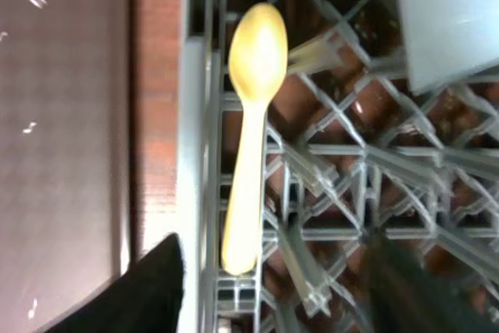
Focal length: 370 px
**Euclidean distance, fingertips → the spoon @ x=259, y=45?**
128 mm

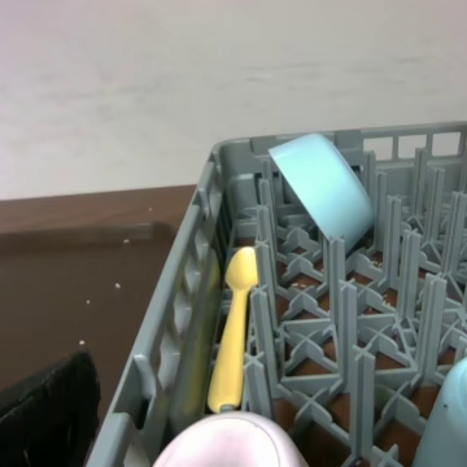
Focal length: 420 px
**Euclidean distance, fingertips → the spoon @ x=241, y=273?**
276 mm

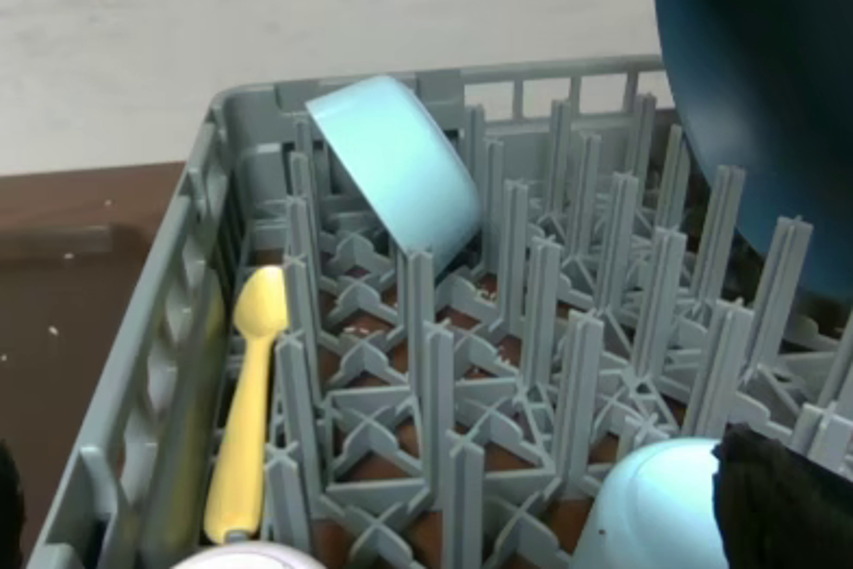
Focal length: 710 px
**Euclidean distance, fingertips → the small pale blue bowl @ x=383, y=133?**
270 mm

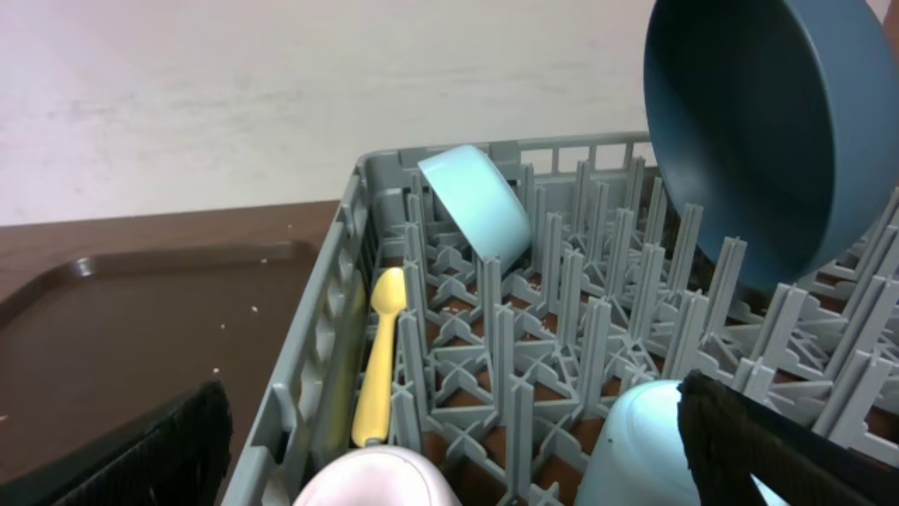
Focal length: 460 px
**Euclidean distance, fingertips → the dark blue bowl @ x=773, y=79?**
331 mm

